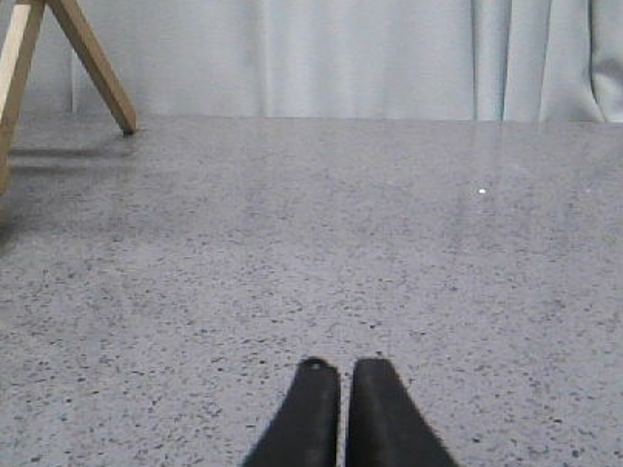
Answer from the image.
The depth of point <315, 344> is 33.1 cm.
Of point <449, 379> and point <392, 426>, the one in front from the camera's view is point <392, 426>.
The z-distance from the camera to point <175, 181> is 53.8 cm.
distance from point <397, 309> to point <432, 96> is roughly 37.5 cm
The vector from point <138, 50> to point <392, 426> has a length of 64.8 cm.
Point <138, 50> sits 68.8 cm from the camera.
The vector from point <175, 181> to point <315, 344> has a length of 24.4 cm.
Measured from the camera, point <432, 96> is 69.0 cm away.
